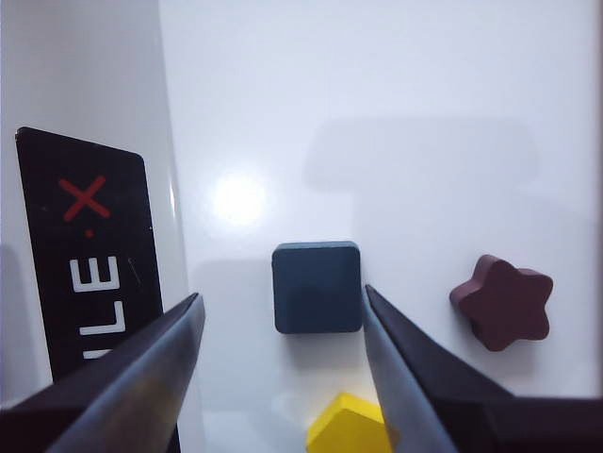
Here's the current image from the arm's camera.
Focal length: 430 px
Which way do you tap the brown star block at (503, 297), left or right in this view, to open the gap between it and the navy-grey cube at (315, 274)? right
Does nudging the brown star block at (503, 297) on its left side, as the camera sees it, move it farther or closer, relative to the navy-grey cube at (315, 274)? farther
